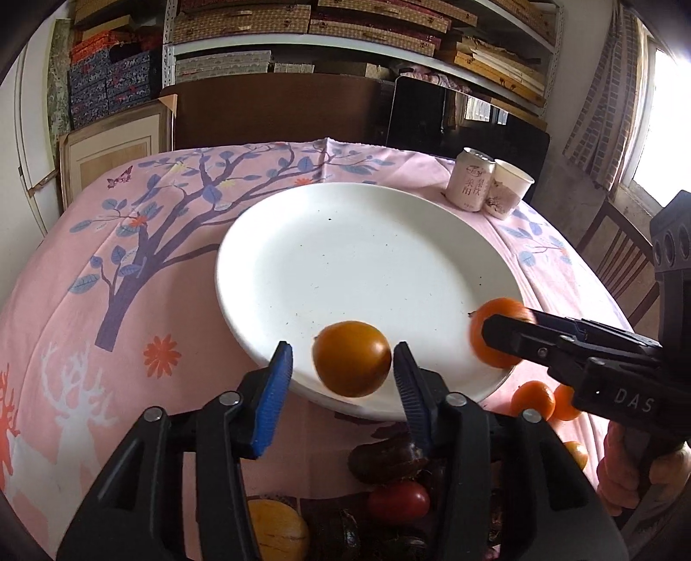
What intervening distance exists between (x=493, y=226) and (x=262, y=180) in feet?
1.125

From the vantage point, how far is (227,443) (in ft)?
0.187

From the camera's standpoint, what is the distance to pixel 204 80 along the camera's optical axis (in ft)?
2.260

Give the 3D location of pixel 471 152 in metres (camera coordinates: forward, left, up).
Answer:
(0.328, -0.193, 0.196)

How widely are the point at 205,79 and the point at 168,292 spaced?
1.009 metres

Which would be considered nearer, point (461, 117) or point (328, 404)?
point (328, 404)

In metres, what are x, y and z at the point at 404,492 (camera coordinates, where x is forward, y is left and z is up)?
(0.098, -0.030, -0.102)

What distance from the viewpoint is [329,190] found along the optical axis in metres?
0.281

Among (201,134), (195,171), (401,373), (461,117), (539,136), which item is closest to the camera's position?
(401,373)

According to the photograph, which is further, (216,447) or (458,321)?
(458,321)

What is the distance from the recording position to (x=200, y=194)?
29.9 cm

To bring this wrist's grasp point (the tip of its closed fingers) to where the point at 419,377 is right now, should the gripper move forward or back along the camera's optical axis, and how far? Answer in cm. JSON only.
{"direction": "back", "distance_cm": 4.1}

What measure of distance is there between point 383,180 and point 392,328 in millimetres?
276

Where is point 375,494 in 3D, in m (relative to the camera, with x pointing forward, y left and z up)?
(0.101, -0.017, -0.105)

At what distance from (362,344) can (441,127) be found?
3.774 feet

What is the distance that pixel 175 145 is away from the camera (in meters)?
0.799

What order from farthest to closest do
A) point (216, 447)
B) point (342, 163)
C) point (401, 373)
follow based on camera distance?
point (342, 163) > point (401, 373) > point (216, 447)

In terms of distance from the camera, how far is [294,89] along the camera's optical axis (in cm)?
80.5

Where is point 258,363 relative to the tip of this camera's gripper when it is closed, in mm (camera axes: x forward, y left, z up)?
(-4, 43, -6)

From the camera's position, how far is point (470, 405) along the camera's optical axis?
0.071m

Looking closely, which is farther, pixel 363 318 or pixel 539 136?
pixel 539 136

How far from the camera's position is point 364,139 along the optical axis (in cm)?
98.7

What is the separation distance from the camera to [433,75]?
0.871 meters

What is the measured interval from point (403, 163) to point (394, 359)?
44.0 centimetres

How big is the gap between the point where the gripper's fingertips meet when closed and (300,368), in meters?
0.027

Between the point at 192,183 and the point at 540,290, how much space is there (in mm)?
482

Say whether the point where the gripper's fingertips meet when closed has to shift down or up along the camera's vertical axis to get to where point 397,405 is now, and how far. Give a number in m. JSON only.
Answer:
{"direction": "down", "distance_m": 0.028}
